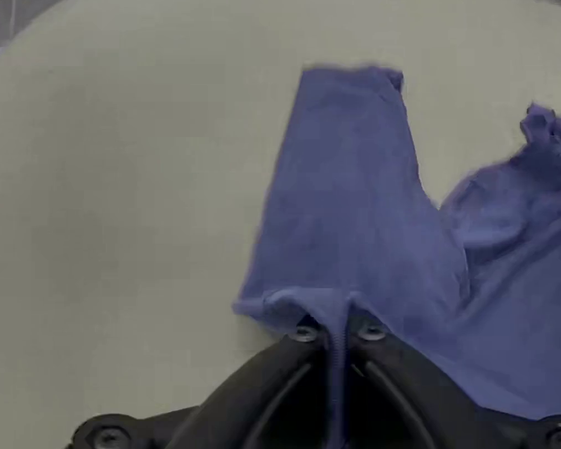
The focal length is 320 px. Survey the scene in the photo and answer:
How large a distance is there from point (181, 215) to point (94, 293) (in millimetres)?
98

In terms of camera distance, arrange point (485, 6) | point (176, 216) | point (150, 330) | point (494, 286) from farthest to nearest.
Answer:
point (485, 6) > point (176, 216) > point (150, 330) > point (494, 286)

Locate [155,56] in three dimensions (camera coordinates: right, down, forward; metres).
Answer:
(-0.196, -0.238, 0.405)

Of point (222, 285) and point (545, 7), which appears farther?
point (545, 7)

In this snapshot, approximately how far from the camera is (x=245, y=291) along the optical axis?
0.22 metres

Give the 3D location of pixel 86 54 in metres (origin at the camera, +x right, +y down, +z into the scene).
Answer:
(-0.352, -0.273, 0.436)

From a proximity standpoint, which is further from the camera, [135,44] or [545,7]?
[545,7]

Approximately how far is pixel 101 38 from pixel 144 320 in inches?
20.80

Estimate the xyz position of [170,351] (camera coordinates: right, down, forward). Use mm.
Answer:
(-77, 89, 204)

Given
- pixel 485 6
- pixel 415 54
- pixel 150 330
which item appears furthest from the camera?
pixel 485 6

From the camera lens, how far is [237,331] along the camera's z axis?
0.691 ft

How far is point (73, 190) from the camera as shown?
0.28 metres

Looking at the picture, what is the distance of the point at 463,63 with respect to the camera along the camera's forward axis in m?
0.38

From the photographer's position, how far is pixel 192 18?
1.573ft

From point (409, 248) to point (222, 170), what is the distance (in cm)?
17.7

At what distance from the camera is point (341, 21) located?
449 mm

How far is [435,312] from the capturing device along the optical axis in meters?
0.17

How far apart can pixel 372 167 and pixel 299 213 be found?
0.08 m

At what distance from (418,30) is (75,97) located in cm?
56.0

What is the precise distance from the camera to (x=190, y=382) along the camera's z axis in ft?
0.64

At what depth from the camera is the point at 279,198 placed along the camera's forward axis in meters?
0.26

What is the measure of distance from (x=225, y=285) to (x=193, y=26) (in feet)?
1.48

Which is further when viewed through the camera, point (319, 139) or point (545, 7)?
point (545, 7)
